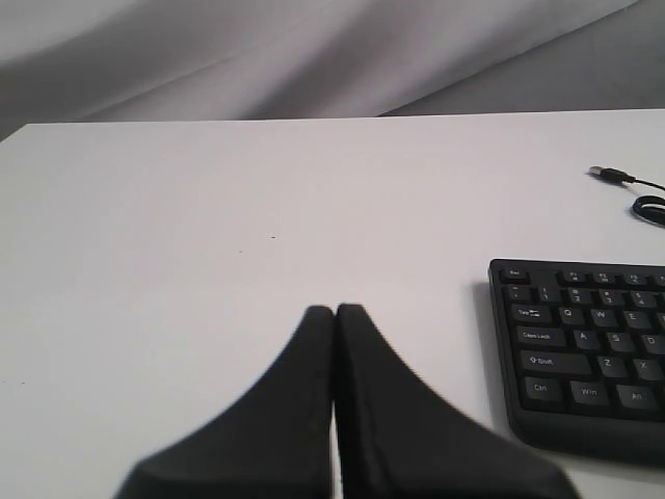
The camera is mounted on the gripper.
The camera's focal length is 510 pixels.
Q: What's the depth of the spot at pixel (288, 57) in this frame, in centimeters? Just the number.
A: 77.2
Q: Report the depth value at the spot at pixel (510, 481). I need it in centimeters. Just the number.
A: 4.8
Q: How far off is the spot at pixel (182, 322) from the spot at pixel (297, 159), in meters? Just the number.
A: 0.250
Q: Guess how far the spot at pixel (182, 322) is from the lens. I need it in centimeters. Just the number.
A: 37.1
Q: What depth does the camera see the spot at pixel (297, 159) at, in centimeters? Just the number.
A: 56.3
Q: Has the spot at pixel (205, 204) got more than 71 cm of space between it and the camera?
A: no
